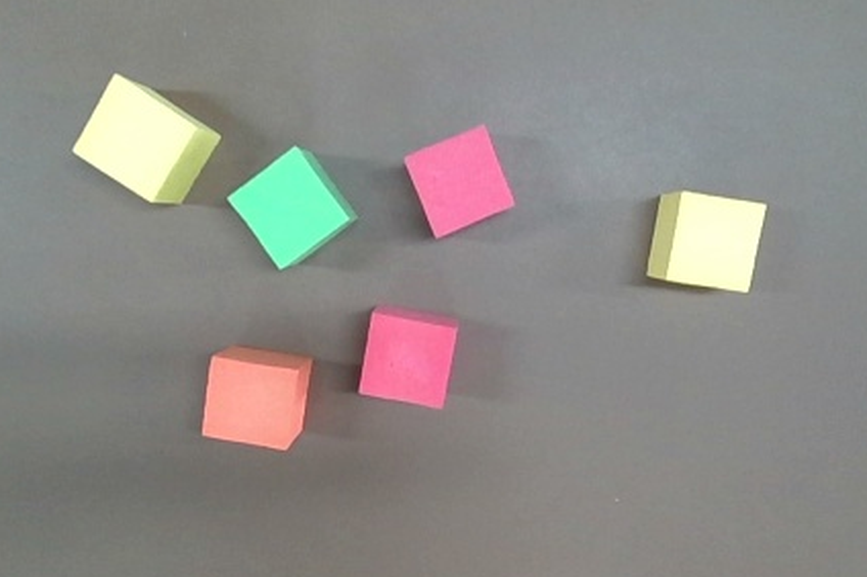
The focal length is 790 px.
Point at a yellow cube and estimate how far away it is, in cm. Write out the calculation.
Location: (138, 140)
Opposite edges: (120, 181), (170, 103)
Size in pixels = √((170 − 120)² + (181 − 103)²) = 93 px
True size ≈ 6.2 cm
Depth = focal length × true size ÷ size in pixels = 790 × 6.2 ÷ 93 = 52.7 cm
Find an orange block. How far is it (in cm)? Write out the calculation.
Location: (256, 391)
Opposite edges: (208, 389), (305, 405)
Size in pixels = √((305 − 208)² + (405 − 389)²) = 98 px
True size ≈ 6.9 cm
Depth = focal length × true size ÷ size in pixels = 790 × 6.9 ÷ 98 = 55.6 cm
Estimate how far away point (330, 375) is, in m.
0.62
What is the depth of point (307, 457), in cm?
63.7
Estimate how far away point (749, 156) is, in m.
0.60
